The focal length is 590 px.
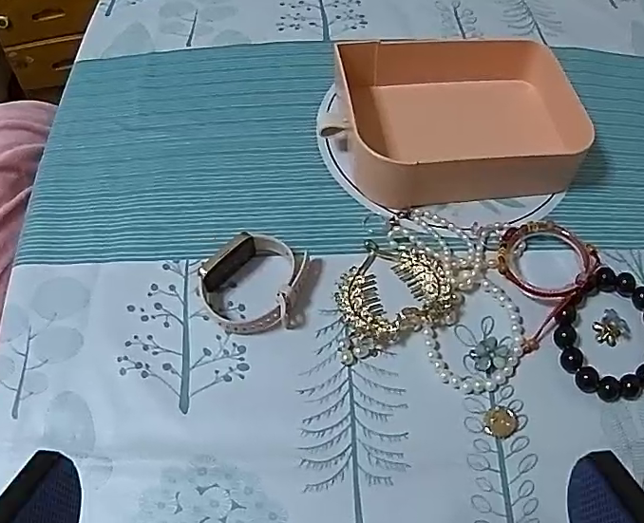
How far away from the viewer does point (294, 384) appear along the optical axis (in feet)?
1.117

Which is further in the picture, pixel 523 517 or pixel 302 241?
pixel 302 241

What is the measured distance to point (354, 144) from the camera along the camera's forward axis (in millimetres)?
388

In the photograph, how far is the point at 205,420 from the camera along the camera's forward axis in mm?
330

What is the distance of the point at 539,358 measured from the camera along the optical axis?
0.343m

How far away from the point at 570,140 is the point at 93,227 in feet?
1.205

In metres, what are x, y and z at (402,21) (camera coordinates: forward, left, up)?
(0.522, -0.076, 0.229)

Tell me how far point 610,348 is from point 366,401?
6.46 inches

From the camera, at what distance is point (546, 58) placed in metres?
0.435

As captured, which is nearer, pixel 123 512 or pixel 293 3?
pixel 123 512

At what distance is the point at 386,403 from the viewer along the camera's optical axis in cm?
33.3

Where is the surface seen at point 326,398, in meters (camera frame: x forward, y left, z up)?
(0.336, -0.003, -0.080)

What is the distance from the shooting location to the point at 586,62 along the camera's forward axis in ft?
1.617

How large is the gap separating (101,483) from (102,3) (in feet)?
1.637

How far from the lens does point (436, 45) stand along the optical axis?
1.430ft

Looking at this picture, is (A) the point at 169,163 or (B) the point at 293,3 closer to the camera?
(A) the point at 169,163

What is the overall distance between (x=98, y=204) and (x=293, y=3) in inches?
11.14

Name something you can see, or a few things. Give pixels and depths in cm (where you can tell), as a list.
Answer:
- watch (256,286): 37.6 cm
- pearl necklace (469,383)
- black bead bracelet (613,333)
- pink tray (465,120): 44.8 cm
- red cord bracelet (546,267)
- gold hair comb (399,295): 36.9 cm
